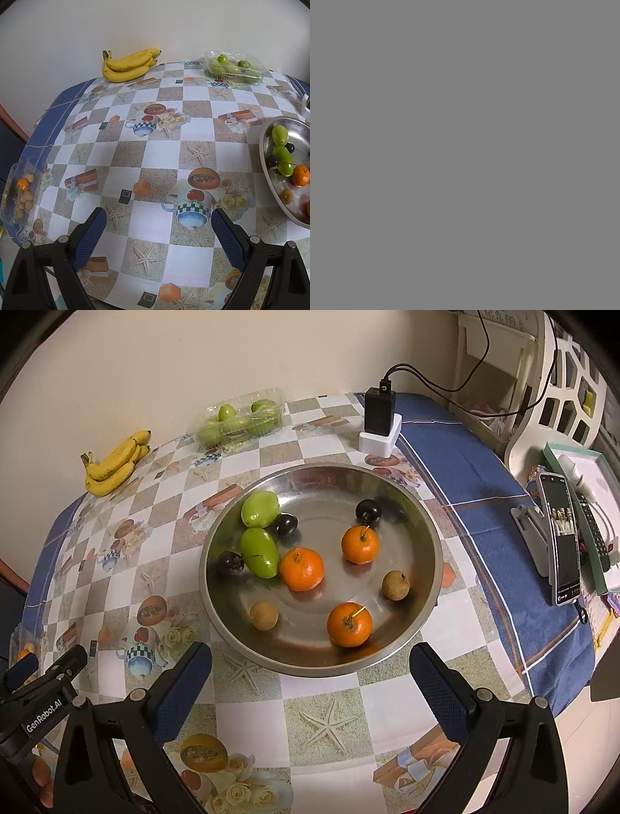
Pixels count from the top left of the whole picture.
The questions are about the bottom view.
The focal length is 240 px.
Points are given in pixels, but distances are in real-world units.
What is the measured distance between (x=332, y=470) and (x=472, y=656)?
9.90 inches

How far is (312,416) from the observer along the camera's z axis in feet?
1.272

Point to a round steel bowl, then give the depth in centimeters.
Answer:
(388, 496), 24.3 centimeters

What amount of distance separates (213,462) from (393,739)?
449 mm

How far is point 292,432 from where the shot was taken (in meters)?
0.365

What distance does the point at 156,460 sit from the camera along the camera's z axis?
1.369ft

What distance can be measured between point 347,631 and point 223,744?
151mm

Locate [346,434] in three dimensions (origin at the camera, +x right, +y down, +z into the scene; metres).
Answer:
(0.065, -0.237, 0.344)

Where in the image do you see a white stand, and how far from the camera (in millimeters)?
[379,444], 292 millimeters

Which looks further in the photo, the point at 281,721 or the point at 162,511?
the point at 162,511

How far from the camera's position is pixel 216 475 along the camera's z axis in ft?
1.093

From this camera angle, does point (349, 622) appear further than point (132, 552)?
No

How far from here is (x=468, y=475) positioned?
0.275 meters

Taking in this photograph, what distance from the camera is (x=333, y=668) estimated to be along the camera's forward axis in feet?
0.532

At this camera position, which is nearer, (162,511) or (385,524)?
(385,524)

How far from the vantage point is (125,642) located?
0.224m

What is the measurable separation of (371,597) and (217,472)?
0.993 ft

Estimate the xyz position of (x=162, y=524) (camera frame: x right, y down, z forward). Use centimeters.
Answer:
(-22.1, -7.8, 30.5)

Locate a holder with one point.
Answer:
(533, 541)

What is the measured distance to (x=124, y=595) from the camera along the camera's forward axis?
0.258 meters
